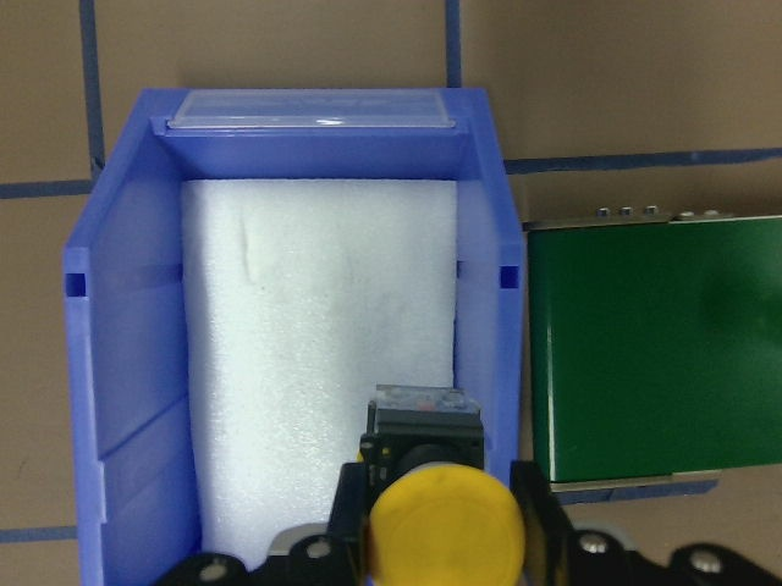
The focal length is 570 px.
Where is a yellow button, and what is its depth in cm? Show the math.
Pixel: (446, 525)
Opposite edges: (369, 525), (522, 525)
Size in the image = 522 − 369 = 153 px
Physical size ≈ 3.6 cm
Distance from the camera = focal length × physical size ÷ size in the image = 570 × 3.6 ÷ 153 = 13.4 cm
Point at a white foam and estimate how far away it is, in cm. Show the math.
Pixel: (321, 280)
Opposite edges: (190, 372), (451, 372)
Size in the image = 451 − 190 = 261 px
Physical size ≈ 16.5 cm
Distance from the camera = focal length × physical size ÷ size in the image = 570 × 16.5 ÷ 261 = 36.0 cm
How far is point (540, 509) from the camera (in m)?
0.13
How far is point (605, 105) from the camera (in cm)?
38.8
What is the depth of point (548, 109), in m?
0.39
